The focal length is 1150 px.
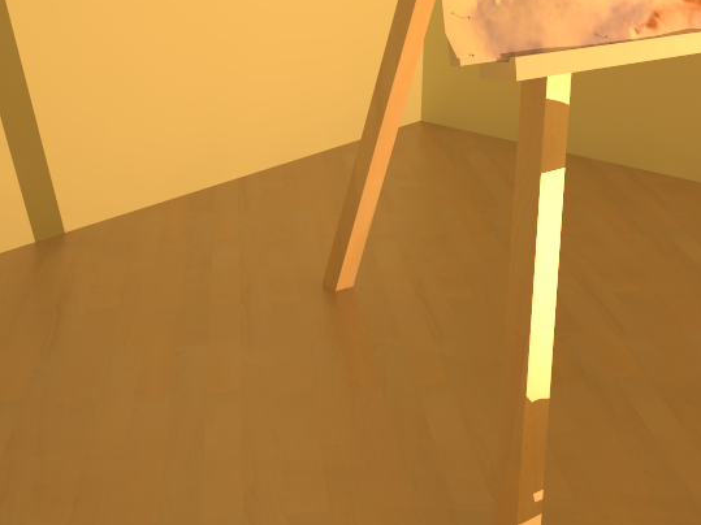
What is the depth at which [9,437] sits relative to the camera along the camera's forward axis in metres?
2.01

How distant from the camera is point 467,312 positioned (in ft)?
8.23

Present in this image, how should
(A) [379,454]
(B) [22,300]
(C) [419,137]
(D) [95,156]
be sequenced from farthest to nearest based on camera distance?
(C) [419,137] > (D) [95,156] > (B) [22,300] > (A) [379,454]

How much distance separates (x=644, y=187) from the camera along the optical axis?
3.35 m

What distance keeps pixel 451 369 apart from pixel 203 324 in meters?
0.54

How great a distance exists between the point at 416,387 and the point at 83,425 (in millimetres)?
603

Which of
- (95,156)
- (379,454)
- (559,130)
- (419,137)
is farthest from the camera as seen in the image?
(419,137)

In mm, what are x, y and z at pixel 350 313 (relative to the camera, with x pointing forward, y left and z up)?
(2496, -1, -109)

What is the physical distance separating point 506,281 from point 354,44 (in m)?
1.25

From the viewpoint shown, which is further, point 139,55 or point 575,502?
point 139,55

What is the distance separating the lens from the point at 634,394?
7.12ft

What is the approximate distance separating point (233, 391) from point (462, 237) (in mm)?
969

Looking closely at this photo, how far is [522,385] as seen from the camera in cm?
164

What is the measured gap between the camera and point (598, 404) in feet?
7.00

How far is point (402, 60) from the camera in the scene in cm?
225

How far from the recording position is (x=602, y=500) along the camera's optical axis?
1.84 m

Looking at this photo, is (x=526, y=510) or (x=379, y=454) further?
(x=379, y=454)

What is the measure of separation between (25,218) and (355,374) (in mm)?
1037

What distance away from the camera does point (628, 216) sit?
311 cm

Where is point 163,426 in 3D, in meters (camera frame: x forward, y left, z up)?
(2.05, 0.32, -0.28)

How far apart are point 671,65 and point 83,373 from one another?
2004 millimetres

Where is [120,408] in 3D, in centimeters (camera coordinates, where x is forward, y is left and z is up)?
(211, 41, -26)

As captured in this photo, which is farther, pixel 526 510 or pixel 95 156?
pixel 95 156
